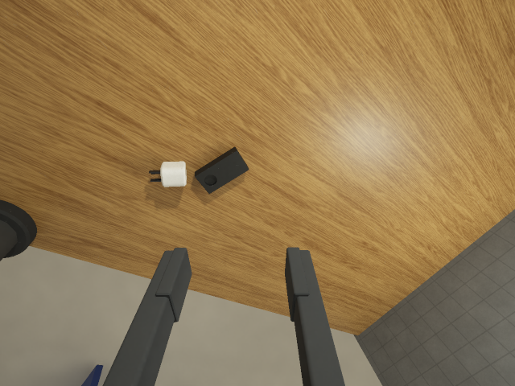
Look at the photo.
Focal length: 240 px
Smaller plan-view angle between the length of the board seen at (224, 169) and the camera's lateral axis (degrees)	29
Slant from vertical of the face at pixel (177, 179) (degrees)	89
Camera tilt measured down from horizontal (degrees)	57
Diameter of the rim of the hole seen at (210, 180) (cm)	2
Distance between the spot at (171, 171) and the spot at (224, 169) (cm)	7
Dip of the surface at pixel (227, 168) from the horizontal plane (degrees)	0
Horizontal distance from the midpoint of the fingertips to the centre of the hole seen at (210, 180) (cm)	7
